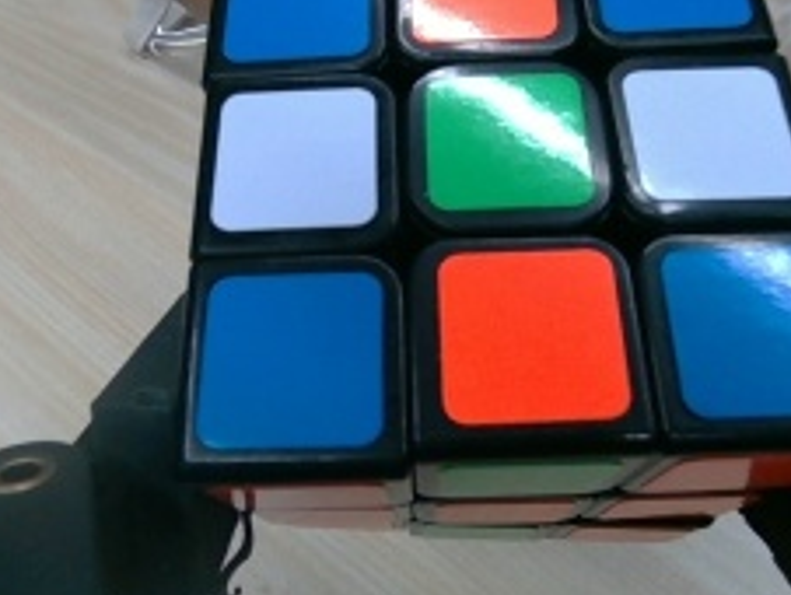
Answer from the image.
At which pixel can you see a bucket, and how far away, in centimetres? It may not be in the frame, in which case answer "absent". absent
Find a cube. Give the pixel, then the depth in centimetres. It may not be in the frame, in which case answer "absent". <530, 183>, 7.3 cm
